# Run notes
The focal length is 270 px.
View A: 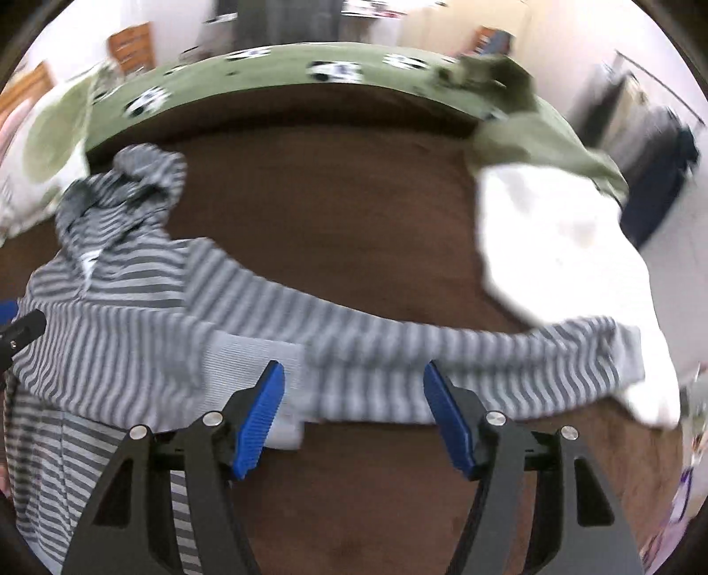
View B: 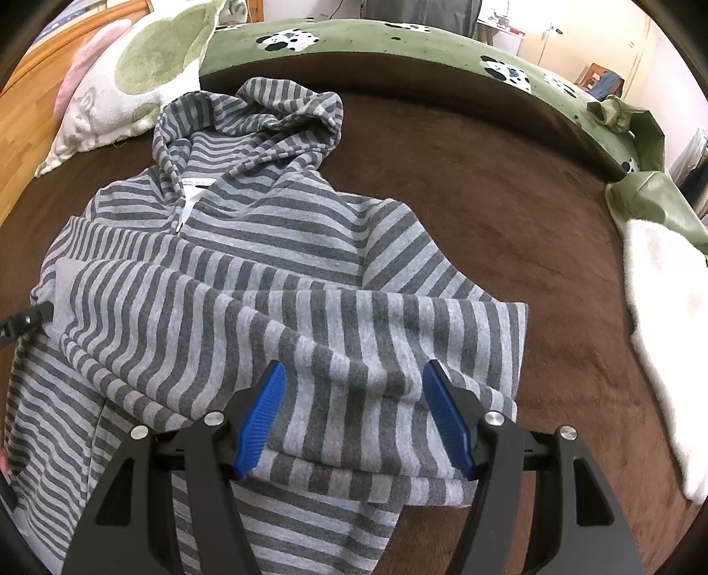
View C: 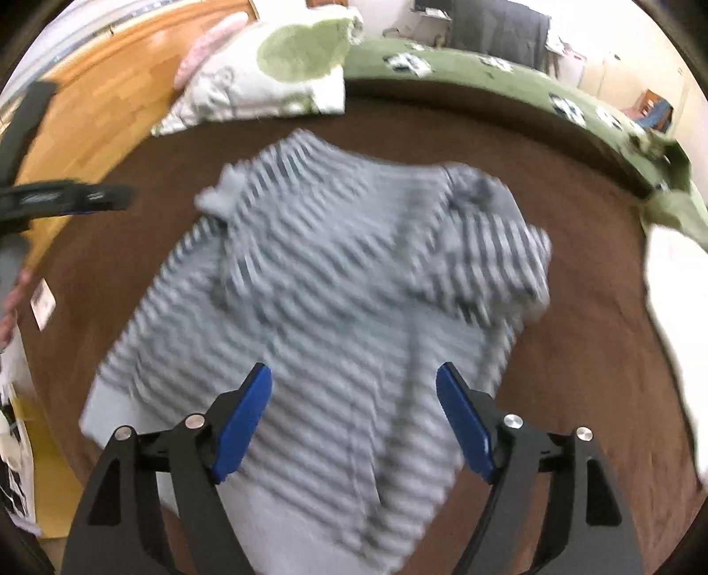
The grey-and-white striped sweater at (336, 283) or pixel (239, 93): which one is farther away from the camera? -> Pixel (239, 93).
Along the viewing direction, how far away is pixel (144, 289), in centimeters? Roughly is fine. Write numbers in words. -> Thirty-three centimetres.
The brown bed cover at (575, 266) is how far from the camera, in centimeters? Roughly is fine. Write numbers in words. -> Thirty centimetres.
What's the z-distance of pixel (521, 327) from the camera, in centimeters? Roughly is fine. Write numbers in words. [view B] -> Sixteen centimetres.
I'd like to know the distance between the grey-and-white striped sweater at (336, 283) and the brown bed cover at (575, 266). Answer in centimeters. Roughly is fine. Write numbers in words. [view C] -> Thirty-five centimetres.
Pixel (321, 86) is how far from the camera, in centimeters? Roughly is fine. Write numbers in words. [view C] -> Forty-six centimetres.
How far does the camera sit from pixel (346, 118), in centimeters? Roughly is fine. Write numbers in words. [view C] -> Fifty-one centimetres.
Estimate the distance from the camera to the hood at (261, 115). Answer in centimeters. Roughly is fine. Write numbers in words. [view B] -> Twenty-nine centimetres.
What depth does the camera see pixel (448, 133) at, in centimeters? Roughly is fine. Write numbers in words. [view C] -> Forty-six centimetres.
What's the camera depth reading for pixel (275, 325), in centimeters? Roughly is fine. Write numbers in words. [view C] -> Twenty-eight centimetres.
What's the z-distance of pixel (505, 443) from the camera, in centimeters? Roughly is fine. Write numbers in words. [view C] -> Seven centimetres.
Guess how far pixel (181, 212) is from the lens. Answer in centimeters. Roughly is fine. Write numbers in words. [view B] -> Twenty-two centimetres.
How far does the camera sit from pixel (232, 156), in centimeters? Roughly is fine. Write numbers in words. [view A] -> Thirty-eight centimetres.
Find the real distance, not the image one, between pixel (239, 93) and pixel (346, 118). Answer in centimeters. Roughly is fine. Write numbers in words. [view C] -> Thirty centimetres.
